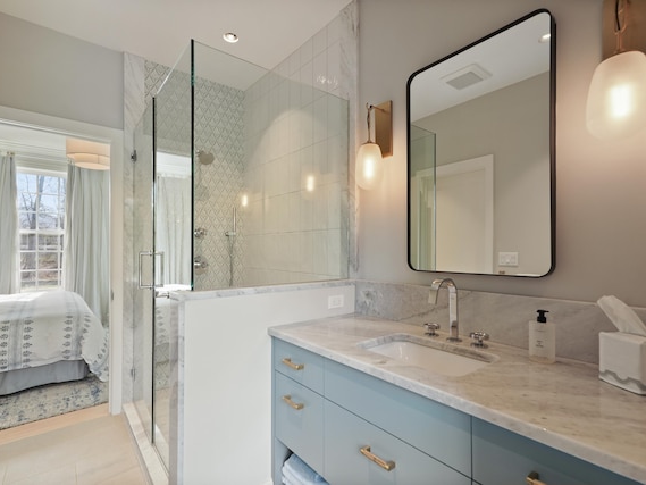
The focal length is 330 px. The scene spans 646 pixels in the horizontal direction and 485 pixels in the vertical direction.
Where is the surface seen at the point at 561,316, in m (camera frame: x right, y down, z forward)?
(0.83, 0.26, 1.15)

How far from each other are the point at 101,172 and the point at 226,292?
490 cm

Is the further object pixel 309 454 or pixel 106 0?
pixel 106 0

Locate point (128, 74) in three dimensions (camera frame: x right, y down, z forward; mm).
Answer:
(-1486, -1286, 2480)

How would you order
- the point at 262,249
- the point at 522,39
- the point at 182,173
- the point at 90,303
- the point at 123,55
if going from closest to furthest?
the point at 522,39, the point at 182,173, the point at 262,249, the point at 123,55, the point at 90,303

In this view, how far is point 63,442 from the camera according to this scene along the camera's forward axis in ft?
6.76

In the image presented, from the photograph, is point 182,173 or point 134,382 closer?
point 182,173

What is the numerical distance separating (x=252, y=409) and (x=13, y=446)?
5.62 ft

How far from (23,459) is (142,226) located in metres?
1.52

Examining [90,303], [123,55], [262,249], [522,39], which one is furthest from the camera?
[90,303]

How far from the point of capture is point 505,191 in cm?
132

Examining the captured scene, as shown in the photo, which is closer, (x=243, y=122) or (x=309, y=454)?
(x=309, y=454)

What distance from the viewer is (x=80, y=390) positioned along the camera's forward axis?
9.26 ft

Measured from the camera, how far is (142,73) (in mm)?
2543

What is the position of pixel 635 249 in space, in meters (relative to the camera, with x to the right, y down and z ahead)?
(0.97, 0.02, 1.03)

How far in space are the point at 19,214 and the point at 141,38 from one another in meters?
4.02

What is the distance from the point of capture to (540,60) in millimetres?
1220

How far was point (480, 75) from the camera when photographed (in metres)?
1.40

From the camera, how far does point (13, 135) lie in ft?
13.2

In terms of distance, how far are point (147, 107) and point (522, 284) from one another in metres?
2.62

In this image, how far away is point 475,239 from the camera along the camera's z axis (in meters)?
1.42

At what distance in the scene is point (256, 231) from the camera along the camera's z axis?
206cm

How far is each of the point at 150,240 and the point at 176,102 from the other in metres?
0.93
